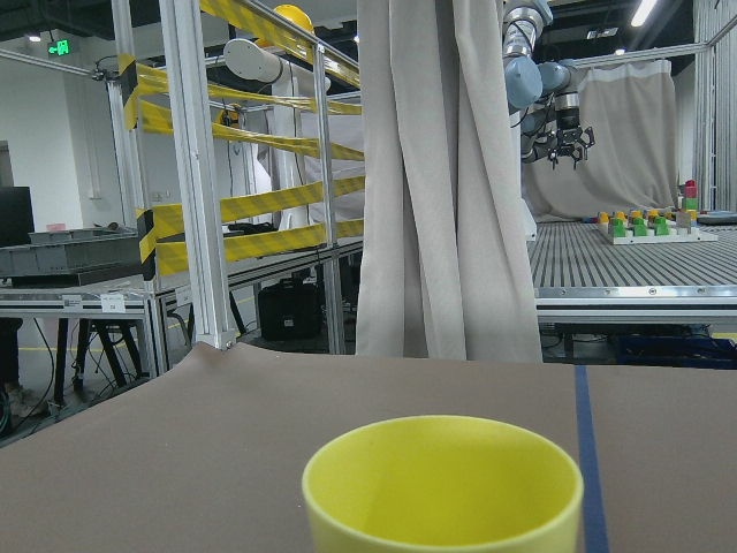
| depth of the spot at pixel (372,445) | 18 cm |
| measured depth of the spot at pixel (379,509) | 18 cm |
| greater camera distance (the spot at pixel (184,42), the spot at pixel (487,345)) | the spot at pixel (487,345) |
